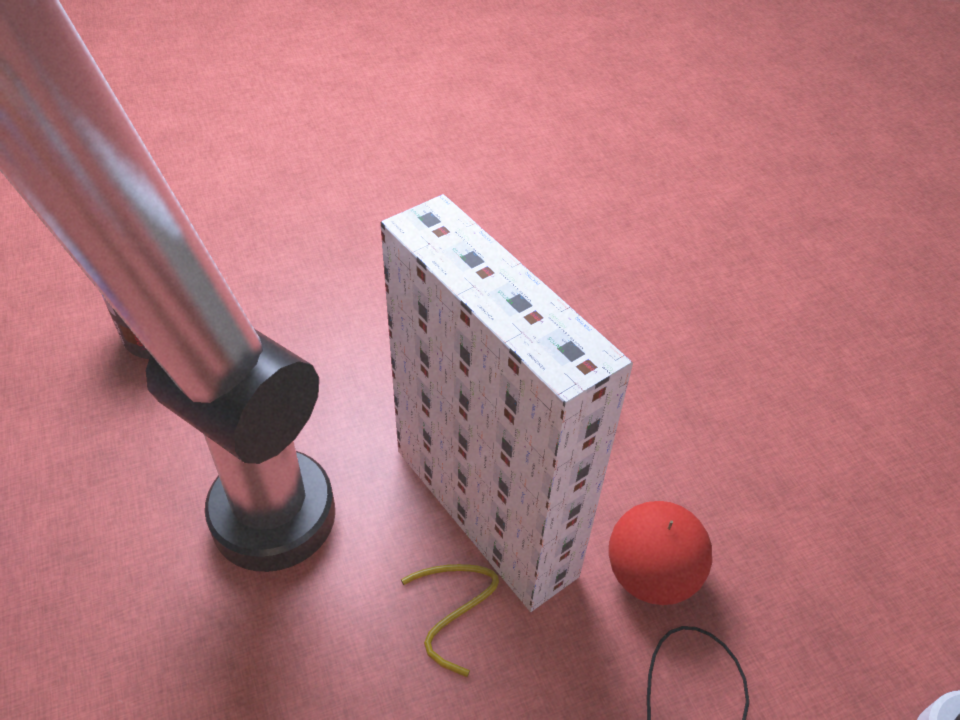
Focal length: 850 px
Give the depth of the spot at 699,535 relative to the camera.
[A] 26.7 in
[B] 15.8 in
[C] 45.3 in
[D] 9.3 in
=> [A] 26.7 in
How much distance separates the camera from the spot at 549,469?
[A] 21.8 in
[B] 110.2 in
[C] 64.2 in
[D] 37.4 in
=> [A] 21.8 in
Estimate depth: the box at 498,396.
[A] 14.4 in
[B] 22.3 in
=> [B] 22.3 in
Which of these is closer to the viewer: the spot at 125,318 or the spot at 26,606?
[A] the spot at 26,606
[B] the spot at 125,318
=> [B] the spot at 125,318
Let me check the distance from the spot at 699,535 to the box at 498,396.
[A] 9.0 in
[B] 19.3 in
=> [A] 9.0 in
